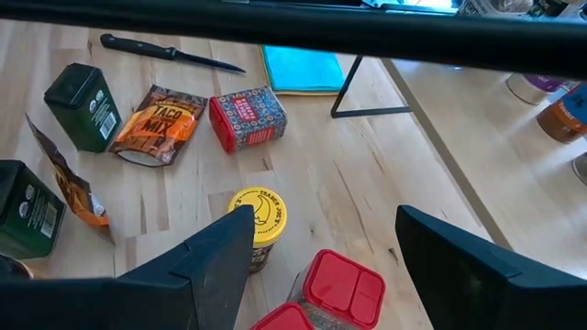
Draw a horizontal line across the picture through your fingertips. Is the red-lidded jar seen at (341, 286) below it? Yes.
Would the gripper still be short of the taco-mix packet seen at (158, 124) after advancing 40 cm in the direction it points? No.
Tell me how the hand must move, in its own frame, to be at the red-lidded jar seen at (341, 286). 2.5 cm to the right, 12.2 cm down, 9.8 cm forward.
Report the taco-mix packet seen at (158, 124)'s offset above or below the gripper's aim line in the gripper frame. 2.3 cm down.
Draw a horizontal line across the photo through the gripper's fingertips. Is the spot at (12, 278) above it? No.
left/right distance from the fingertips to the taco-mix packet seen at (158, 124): 18.5 cm to the left.
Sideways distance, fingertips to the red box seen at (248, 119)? 7.3 cm to the left.
